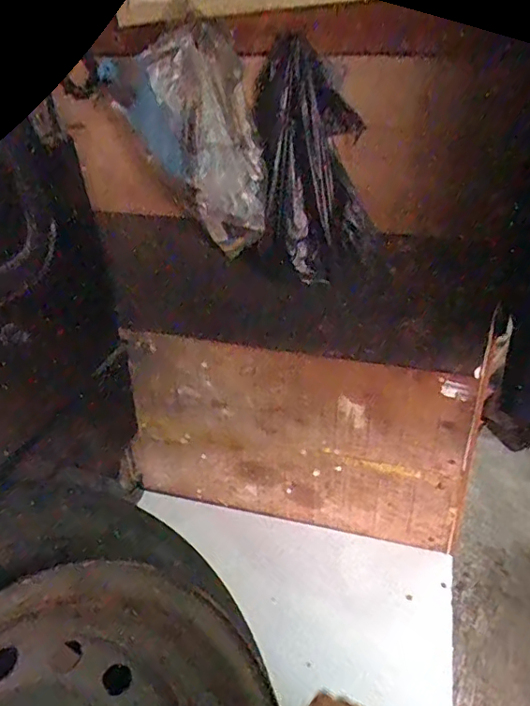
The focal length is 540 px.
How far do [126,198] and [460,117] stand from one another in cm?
45.2

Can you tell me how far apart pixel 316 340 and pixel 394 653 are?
18.66 inches

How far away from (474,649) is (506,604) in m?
0.18

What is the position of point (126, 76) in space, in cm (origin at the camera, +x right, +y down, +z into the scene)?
(-15.0, -30.0, 58.7)

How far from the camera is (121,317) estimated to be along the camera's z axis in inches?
32.62

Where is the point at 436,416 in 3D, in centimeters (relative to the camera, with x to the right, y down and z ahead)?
(23.2, 8.5, 73.0)

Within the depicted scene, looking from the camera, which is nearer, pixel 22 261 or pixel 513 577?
pixel 22 261

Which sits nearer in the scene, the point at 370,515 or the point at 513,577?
the point at 370,515

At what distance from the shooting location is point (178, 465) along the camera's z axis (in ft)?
3.12

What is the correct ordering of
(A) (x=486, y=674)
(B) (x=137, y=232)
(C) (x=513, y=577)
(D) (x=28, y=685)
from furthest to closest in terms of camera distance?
1. (C) (x=513, y=577)
2. (A) (x=486, y=674)
3. (B) (x=137, y=232)
4. (D) (x=28, y=685)

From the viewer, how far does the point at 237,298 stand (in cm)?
72.8

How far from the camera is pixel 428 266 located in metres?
0.61

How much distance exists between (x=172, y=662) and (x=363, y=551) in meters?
0.43

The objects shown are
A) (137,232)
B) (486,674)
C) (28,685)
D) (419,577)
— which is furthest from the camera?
(486,674)

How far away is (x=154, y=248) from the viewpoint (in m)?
0.74

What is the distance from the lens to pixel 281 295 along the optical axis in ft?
2.27

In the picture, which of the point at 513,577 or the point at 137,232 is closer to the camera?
the point at 137,232

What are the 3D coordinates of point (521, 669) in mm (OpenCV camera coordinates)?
(642, 794, 1355)

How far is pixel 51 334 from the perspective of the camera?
2.882 ft

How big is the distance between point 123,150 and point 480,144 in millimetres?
447

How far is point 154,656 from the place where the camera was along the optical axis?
52.6 centimetres

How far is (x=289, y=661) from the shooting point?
2.521ft

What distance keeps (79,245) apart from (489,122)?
607 mm
